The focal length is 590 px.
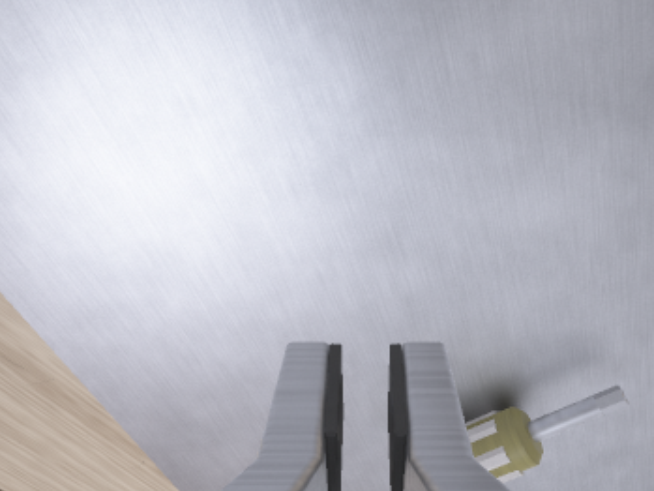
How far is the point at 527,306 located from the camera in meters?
0.21

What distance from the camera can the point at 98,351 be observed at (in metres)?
0.22

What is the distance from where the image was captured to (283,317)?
0.21 metres

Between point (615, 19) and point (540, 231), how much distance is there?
6.8 centimetres

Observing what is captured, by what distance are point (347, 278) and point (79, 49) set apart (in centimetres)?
10.3

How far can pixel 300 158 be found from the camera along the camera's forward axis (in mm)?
171

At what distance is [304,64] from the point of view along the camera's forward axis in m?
0.15

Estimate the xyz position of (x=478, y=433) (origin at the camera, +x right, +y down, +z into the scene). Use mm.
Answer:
(59, 73, 231)

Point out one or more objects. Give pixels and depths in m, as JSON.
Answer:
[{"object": "screwdriver", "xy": [521, 437], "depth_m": 0.223}]

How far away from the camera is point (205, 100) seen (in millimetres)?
160

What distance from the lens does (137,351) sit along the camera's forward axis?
0.22 metres

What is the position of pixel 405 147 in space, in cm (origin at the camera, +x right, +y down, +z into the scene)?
(2.3, -2.8, 16.8)

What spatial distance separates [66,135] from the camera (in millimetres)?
168

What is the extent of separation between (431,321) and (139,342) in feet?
0.34
